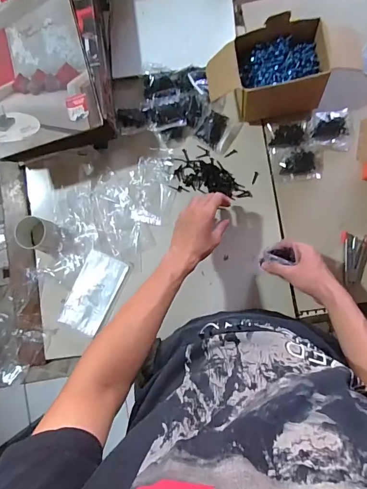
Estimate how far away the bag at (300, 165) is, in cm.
67.0
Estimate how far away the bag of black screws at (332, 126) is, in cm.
66.5
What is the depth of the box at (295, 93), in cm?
64.7
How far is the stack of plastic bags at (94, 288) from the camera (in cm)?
69.7
